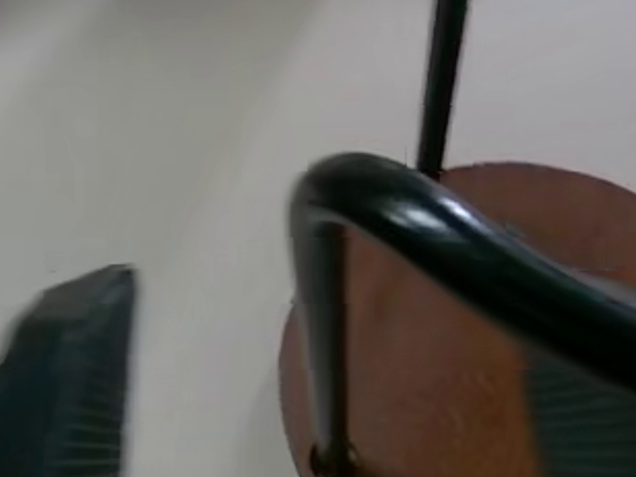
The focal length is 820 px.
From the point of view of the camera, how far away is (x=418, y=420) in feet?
0.596

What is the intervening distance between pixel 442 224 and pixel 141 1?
21.4 cm

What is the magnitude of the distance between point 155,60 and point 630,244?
0.142 meters

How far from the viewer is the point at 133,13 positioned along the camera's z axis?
9.99 inches

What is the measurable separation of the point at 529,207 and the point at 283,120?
0.240ft

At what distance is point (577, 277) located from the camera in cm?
6.6

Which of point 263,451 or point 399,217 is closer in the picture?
point 399,217

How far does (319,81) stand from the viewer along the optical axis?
0.783 feet

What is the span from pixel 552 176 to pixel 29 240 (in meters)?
0.137

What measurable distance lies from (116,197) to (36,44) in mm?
67

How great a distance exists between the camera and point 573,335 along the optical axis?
2.51 inches

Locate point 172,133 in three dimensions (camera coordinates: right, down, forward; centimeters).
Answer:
(-4.2, -3.0, 23.1)

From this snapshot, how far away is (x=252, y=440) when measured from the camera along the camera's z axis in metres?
0.190

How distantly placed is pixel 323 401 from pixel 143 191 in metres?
0.104

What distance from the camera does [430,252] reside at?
68 millimetres

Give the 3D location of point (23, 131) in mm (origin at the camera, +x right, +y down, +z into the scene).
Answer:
(-88, -32, 234)

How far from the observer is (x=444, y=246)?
67 mm

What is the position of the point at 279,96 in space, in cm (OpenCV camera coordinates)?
(-1.1, -4.2, 23.7)

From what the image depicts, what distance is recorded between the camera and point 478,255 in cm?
6.6
